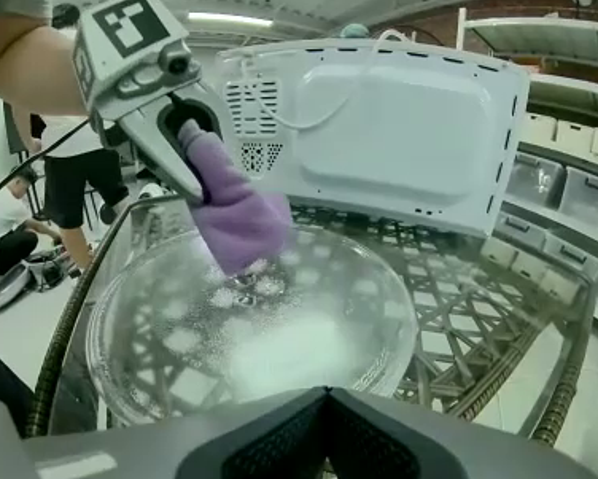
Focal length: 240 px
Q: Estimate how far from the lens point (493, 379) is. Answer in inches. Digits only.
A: 4.5
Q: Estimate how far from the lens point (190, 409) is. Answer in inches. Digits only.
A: 4.6
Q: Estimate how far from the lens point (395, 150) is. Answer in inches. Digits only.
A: 10.9
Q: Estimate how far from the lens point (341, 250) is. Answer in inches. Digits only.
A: 9.8
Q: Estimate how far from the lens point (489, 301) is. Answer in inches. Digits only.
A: 7.8
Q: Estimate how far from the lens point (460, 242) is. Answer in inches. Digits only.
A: 13.5
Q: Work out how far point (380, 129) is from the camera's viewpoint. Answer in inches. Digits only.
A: 10.8
